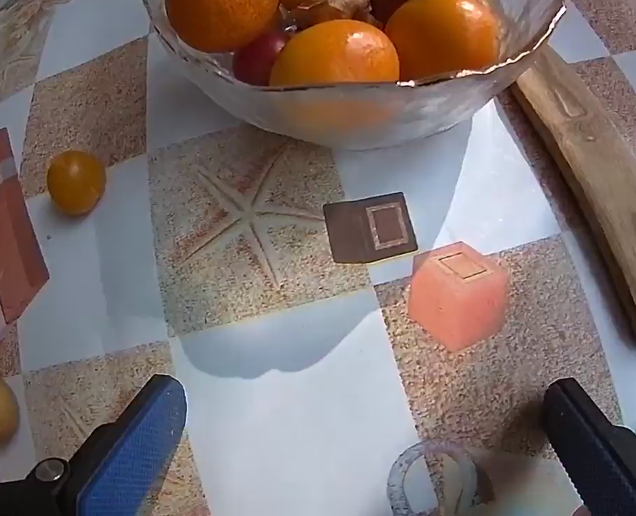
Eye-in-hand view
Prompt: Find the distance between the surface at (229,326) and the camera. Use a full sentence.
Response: By my estimate, the surface at (229,326) is 118 mm from the camera.

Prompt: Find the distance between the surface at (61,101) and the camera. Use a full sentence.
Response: By my estimate, the surface at (61,101) is 152 mm from the camera.

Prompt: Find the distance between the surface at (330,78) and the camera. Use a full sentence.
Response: By my estimate, the surface at (330,78) is 99 mm from the camera.

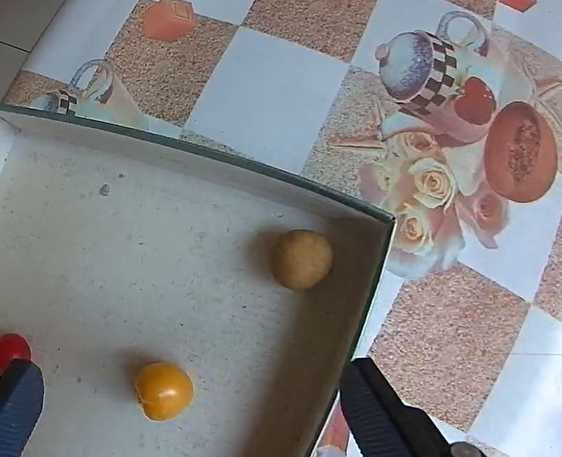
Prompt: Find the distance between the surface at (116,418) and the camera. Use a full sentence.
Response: By my estimate, the surface at (116,418) is 178 mm from the camera.

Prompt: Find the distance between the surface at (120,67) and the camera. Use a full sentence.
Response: By my estimate, the surface at (120,67) is 211 mm from the camera.

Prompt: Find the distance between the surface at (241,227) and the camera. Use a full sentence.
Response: By my estimate, the surface at (241,227) is 189 mm from the camera.

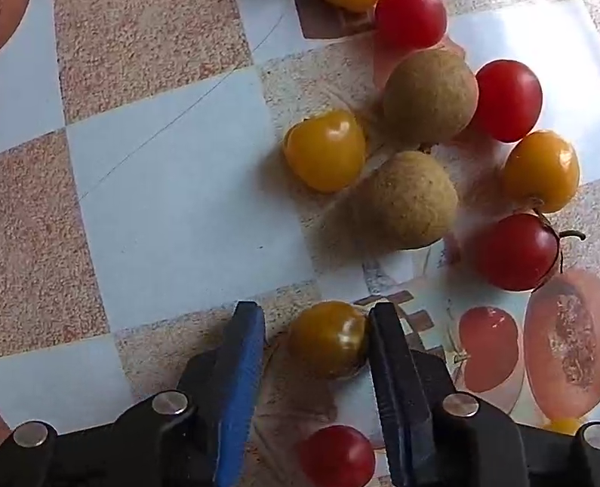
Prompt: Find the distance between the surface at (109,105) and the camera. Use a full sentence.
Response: By my estimate, the surface at (109,105) is 129 mm from the camera.

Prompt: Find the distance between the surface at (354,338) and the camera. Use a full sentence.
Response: By my estimate, the surface at (354,338) is 115 mm from the camera.

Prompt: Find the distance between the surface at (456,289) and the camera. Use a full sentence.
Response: By my estimate, the surface at (456,289) is 129 mm from the camera.

